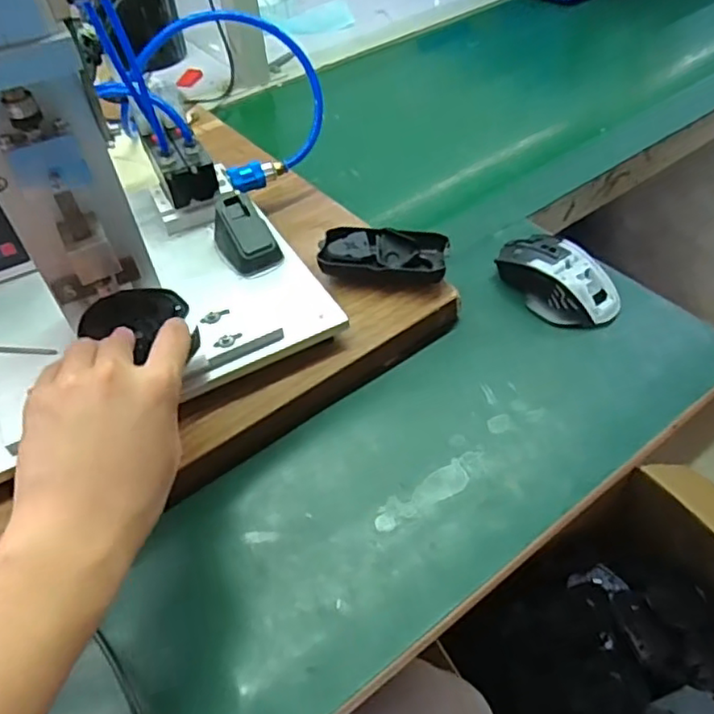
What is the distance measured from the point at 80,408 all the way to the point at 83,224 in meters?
0.132

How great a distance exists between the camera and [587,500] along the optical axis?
0.419 metres

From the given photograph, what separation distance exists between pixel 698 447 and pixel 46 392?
4.513 ft

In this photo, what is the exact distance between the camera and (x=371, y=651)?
1.232 ft

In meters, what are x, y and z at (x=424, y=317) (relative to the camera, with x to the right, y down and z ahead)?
(0.055, -0.033, 0.516)

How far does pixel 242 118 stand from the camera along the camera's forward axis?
92.2cm

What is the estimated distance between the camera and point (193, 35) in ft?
3.258

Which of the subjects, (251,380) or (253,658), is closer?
(253,658)

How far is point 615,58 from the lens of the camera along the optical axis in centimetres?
106.3

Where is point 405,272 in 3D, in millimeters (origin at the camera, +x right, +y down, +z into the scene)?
(42, -72, 535)

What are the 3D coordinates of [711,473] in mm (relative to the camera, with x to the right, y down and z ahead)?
(766, 251, 1350)

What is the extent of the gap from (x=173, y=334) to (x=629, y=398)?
34.1cm

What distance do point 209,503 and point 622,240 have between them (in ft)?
3.096

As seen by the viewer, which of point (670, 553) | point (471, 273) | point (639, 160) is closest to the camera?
point (471, 273)

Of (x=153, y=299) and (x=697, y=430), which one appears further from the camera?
(x=697, y=430)

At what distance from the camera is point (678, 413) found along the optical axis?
468 mm

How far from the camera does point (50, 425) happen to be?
0.997 ft

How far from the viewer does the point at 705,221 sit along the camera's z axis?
98.5cm

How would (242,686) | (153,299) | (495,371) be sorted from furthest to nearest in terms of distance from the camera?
(495,371), (153,299), (242,686)

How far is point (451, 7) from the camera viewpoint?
1.037 metres

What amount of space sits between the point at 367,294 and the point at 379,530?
0.203m

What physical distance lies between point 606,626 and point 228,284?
595mm

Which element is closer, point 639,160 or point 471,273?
point 471,273
